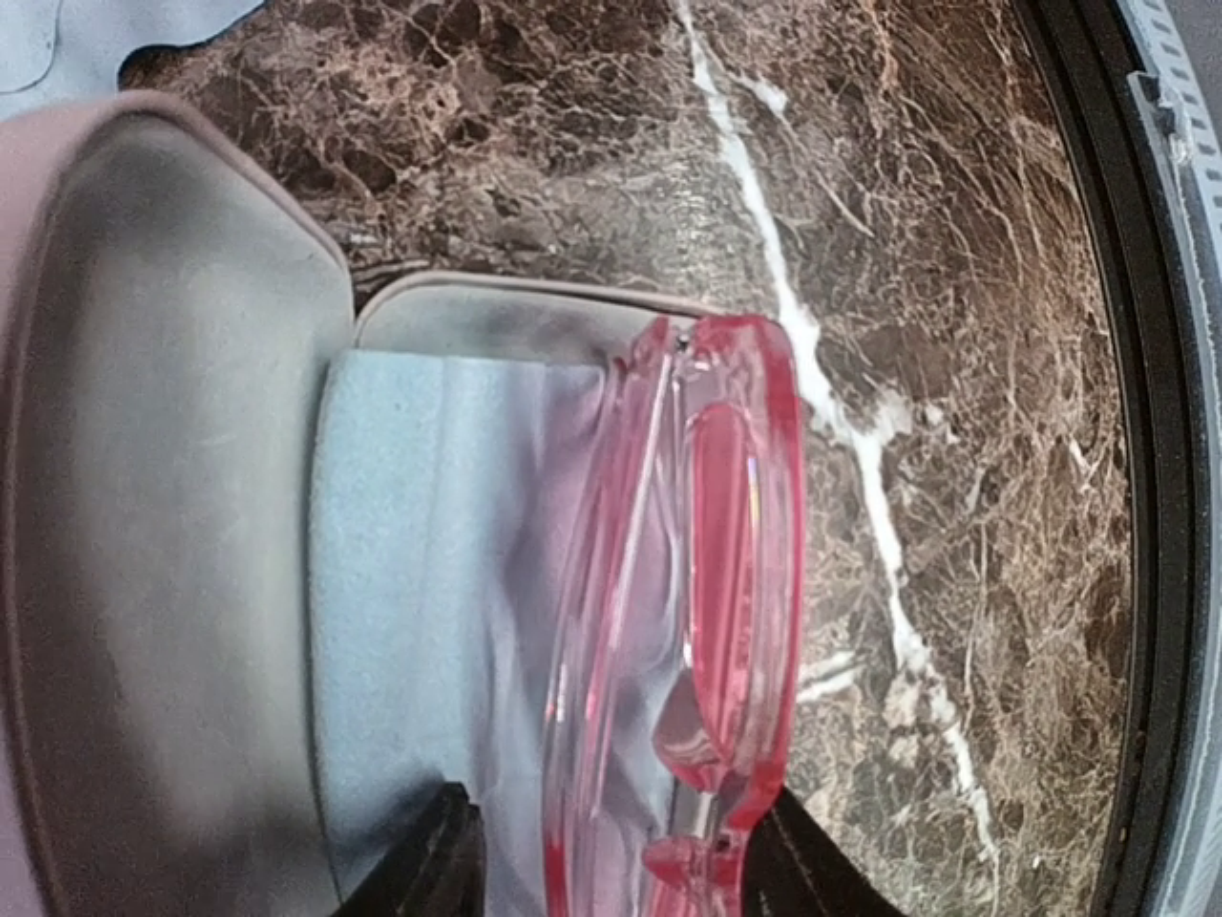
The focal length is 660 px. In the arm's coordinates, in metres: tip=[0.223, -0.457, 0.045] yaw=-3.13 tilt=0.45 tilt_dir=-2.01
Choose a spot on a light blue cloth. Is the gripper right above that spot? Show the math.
Light blue cloth: pixel (451, 463)
Where the gripper would land: (579, 738)
Offset right in the picture ≈ -0.021 m
Offset up in the picture ≈ 0.054 m
Picture right, in the arm's axes = (cos(yaw), sin(yaw)) = (cos(-3.13), sin(-3.13)) = (-1.000, -0.012)
Picture up, in the arm's axes = (-sin(yaw), cos(yaw)) = (0.012, -1.000)
Move = offset right × picture right + offset up × picture up = -0.021 × (-1.000, -0.012) + 0.054 × (0.012, -1.000) = (0.022, -0.054) m
New position = tip + move = (0.223, -0.457) + (0.022, -0.054) = (0.245, -0.511) m
Distance to move = √(0.022² + (-0.054)²) = 0.058 m
Lined up (within 0.02 m)? 0.058 ≥ 0.02, so no
